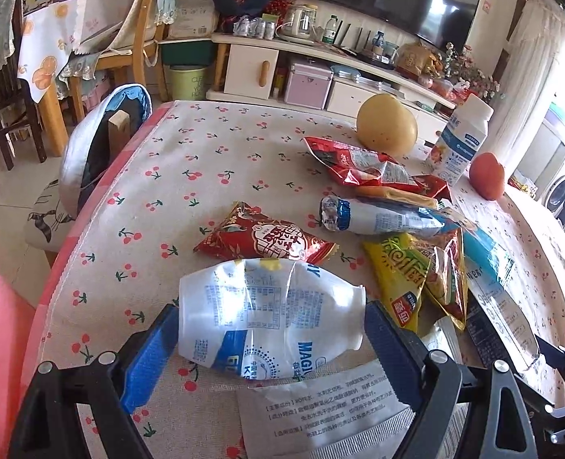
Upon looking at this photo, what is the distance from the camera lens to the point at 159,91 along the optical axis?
1221 mm

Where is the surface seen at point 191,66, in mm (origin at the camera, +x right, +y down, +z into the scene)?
(-487, -897, 1084)

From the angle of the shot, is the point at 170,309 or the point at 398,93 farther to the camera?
the point at 398,93

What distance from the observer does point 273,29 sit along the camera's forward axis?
3.024 feet

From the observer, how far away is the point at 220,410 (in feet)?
0.308

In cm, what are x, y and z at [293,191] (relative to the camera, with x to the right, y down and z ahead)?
(1.0, -3.2, 20.9)

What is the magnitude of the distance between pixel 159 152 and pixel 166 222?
0.309 feet

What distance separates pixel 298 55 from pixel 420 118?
79.9cm

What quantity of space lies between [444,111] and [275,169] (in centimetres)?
162.8

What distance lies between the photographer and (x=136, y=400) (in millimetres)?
54

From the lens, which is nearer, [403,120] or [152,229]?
[152,229]

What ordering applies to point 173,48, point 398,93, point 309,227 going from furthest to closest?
point 398,93
point 173,48
point 309,227

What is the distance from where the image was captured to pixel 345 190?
8.81 inches

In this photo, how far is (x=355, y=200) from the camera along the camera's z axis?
6.53 inches

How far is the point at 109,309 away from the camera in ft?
0.365

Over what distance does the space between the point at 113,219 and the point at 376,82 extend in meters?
1.457

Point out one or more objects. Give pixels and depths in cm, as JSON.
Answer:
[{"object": "flat white pouch", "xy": [329, 431], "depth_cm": 8.1}, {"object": "cherry-print tablecloth", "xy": [178, 183], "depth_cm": 18.7}]

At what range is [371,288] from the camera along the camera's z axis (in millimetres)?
159
